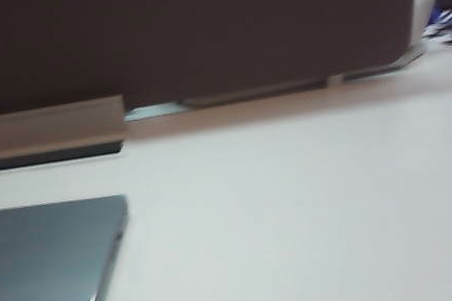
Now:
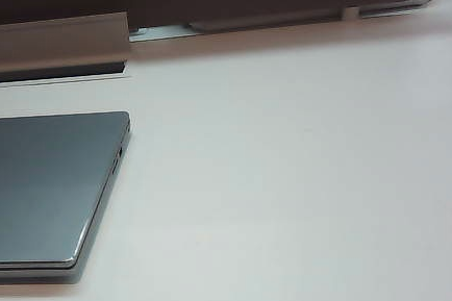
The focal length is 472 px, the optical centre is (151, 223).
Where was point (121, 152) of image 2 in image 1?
[119, 237]
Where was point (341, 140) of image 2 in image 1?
[334, 212]
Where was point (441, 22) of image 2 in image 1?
[423, 83]
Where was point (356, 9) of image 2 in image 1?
[341, 76]
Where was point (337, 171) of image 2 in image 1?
[333, 245]
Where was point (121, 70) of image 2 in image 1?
[118, 150]
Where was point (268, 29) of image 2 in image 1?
[256, 101]
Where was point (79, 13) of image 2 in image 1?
[76, 98]
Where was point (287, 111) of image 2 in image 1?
[280, 184]
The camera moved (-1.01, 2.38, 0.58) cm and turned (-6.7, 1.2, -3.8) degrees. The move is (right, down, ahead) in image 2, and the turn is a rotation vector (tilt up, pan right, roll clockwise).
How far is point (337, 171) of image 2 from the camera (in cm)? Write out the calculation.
In image 1: (333, 245)
Lens distortion: small
Corrected for the turn = (333, 245) rotated by (6.7, -1.2, 3.8) degrees = (322, 201)
Parallax in y = 201 − 171 = 30 px
Pixels from centre = 201 − 223 = -22 px
Depth = (focal length × move down − pixels from centre × move ahead) / parallax = (472 × 2.38 − (-22) × 0.58) / 30 = (1123.36 − (-12.76)) / 30 = 1136.12 / 30 = 37.9 cm
